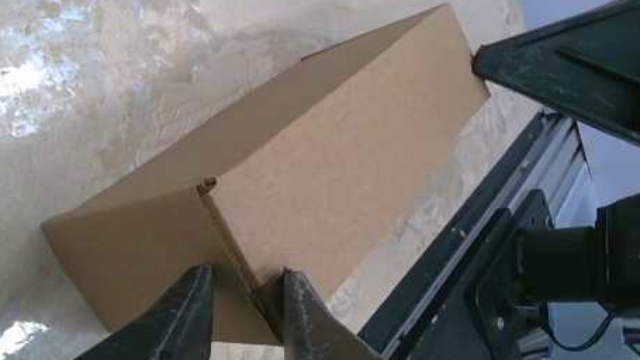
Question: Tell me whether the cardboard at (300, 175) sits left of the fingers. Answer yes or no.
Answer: No

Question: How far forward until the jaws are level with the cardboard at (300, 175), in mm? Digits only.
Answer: 27

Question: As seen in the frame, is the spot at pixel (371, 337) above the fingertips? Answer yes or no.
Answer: No

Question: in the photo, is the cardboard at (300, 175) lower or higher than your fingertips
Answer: Higher

